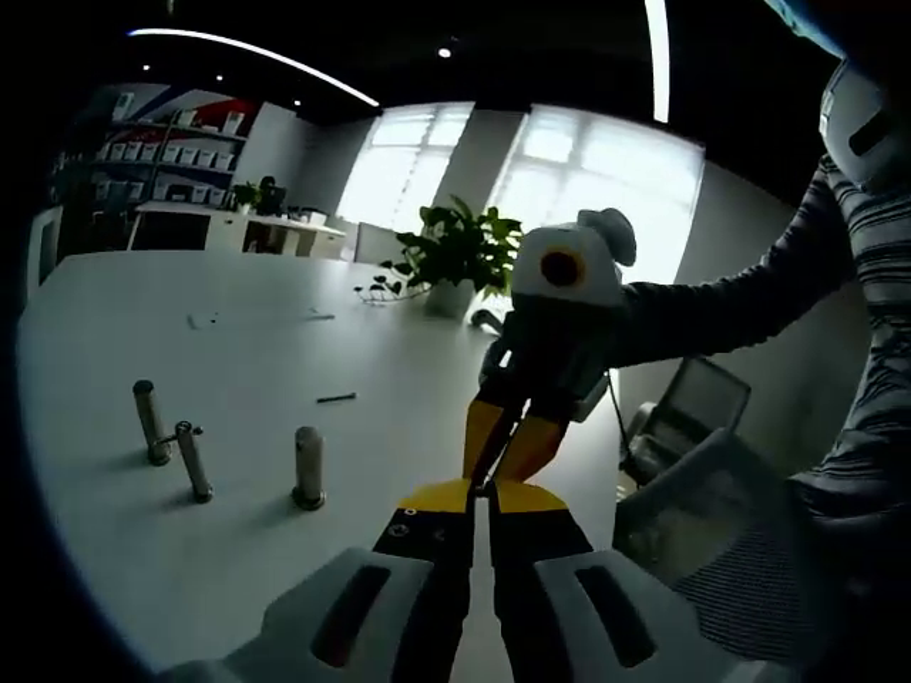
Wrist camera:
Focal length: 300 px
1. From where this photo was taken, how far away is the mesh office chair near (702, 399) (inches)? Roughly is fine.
55 inches.
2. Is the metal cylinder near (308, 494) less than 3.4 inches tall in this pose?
Yes.
